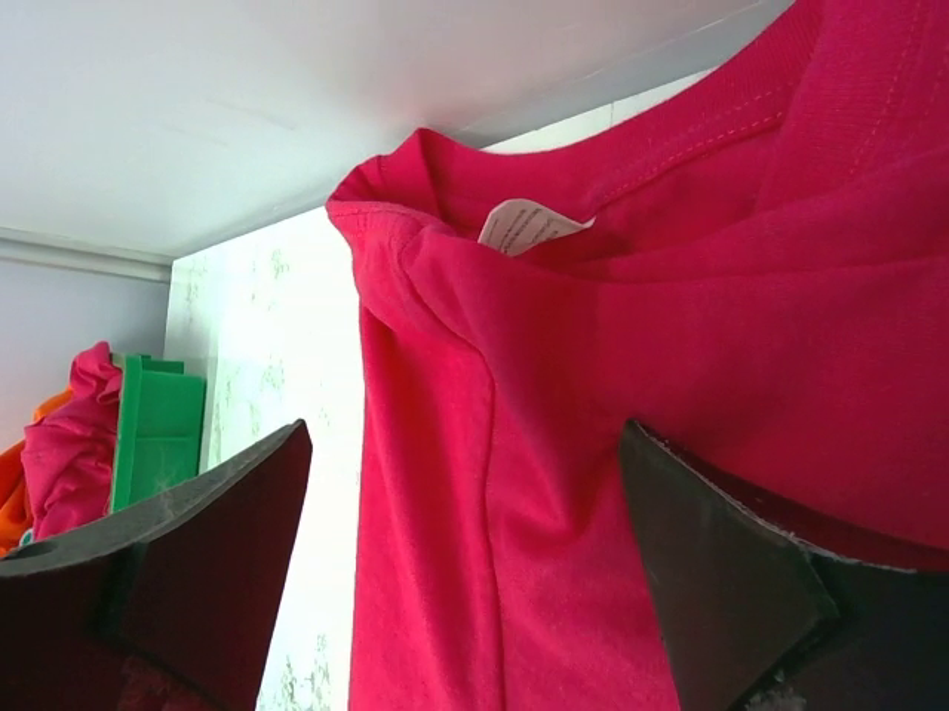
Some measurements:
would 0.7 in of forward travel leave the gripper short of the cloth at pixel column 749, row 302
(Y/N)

N.

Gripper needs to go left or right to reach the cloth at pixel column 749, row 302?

Right.

